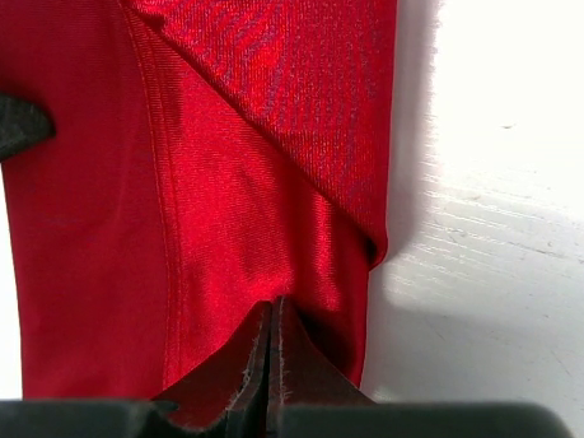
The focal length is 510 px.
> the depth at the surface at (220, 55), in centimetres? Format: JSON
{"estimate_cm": 12.9}
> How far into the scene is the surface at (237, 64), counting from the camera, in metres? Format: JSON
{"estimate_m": 0.127}
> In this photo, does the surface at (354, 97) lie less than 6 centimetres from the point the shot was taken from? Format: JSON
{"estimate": false}
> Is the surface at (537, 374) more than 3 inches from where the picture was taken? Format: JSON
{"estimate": true}
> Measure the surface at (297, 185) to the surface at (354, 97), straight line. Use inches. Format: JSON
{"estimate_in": 1.1}
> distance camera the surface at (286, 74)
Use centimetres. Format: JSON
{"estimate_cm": 12.0}
